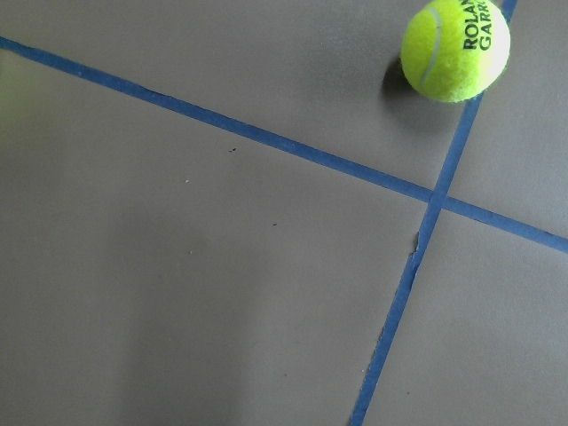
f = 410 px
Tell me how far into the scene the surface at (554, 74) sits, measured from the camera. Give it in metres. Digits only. 0.311
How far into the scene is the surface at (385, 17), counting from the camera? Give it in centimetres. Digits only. 31.1
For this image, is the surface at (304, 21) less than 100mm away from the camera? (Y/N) N
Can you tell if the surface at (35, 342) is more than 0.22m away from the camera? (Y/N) Y
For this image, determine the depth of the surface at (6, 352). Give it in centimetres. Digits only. 31.6
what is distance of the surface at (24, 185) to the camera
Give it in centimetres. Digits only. 31.4
